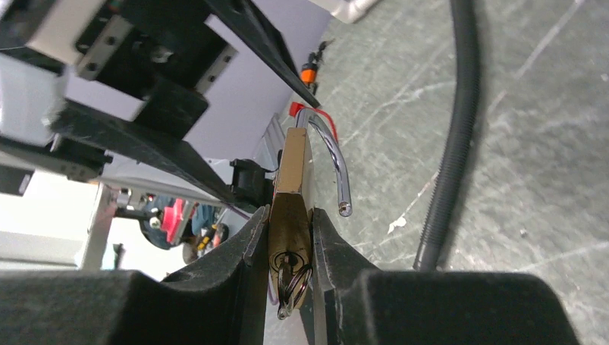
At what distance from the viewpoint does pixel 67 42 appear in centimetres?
18.9

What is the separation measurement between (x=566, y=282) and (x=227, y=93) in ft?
2.445

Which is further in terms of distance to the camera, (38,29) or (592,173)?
(592,173)

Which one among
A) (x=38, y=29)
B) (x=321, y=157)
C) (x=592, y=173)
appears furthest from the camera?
(x=321, y=157)

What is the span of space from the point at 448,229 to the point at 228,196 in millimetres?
246

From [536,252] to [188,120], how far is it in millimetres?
314

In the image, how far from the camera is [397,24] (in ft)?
1.733

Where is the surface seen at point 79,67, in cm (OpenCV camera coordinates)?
(-13.7, -6.4, 19.8)

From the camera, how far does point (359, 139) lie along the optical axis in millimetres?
542

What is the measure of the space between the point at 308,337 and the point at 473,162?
14.26 inches

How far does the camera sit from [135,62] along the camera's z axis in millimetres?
221

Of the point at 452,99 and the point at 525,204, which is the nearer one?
the point at 525,204

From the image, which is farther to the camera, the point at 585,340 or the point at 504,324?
the point at 585,340

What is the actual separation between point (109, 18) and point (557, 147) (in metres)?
0.358

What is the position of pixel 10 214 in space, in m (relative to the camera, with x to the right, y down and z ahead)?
(-2.655, 0.376, 2.938)

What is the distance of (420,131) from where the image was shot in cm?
43.0

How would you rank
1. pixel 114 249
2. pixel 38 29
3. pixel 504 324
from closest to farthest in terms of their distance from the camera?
pixel 504 324 < pixel 38 29 < pixel 114 249

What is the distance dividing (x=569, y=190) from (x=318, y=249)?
28.0cm

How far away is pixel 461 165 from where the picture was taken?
1.151 feet

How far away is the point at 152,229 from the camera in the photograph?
63.37 inches

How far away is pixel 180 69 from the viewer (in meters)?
0.242

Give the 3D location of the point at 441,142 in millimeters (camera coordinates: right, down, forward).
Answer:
(165, -36, 397)

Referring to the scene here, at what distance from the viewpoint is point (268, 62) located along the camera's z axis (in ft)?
0.688
